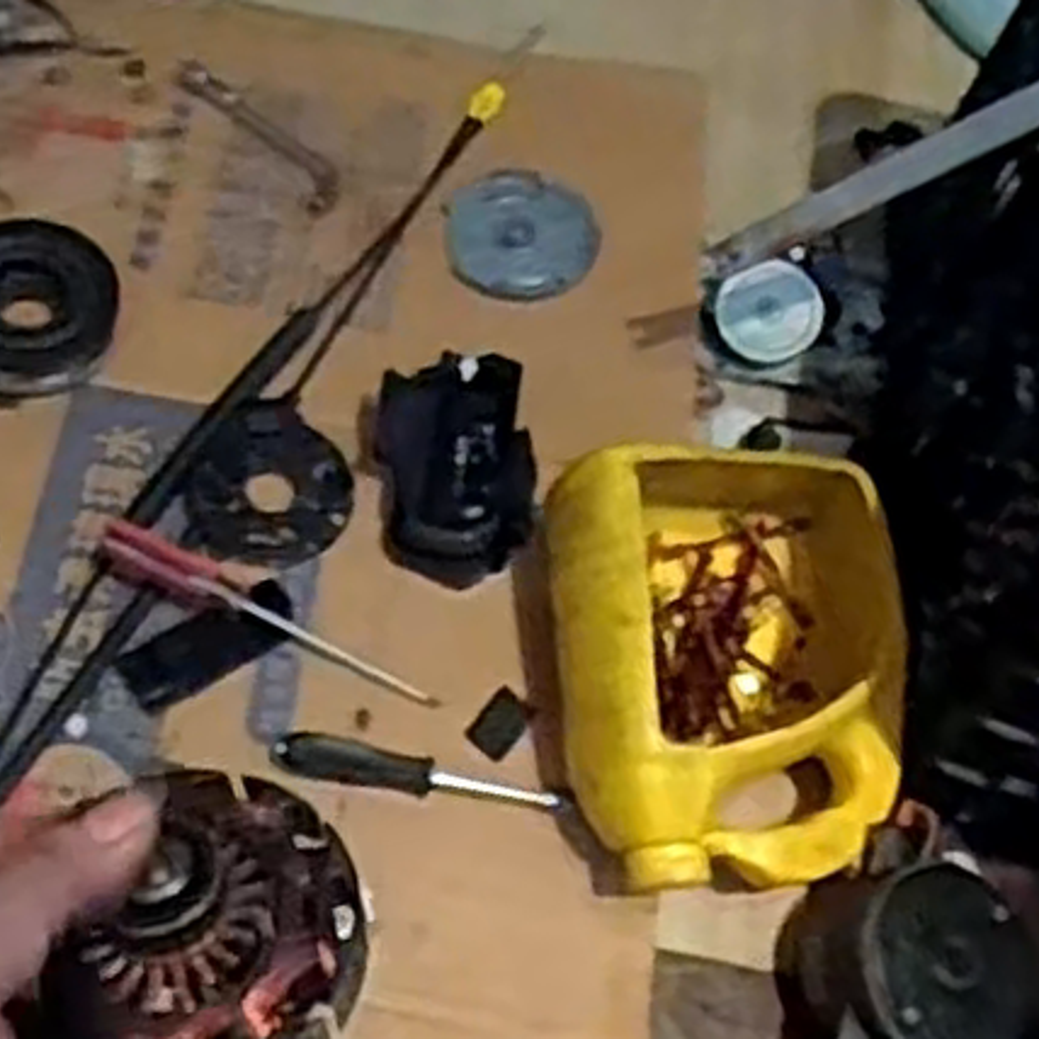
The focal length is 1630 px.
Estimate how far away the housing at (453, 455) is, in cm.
92.5
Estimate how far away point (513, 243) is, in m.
1.047
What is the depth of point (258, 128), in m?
1.096
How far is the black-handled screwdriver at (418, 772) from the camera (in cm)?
85.8
